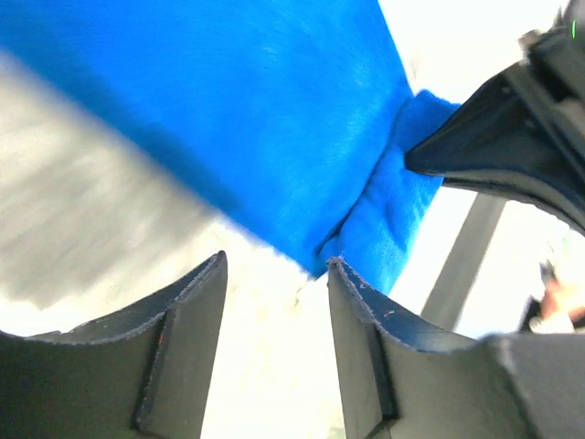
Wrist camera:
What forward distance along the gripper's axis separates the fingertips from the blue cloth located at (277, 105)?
Around 8.2 centimetres to go.
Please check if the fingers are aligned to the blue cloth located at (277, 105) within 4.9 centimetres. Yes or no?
yes
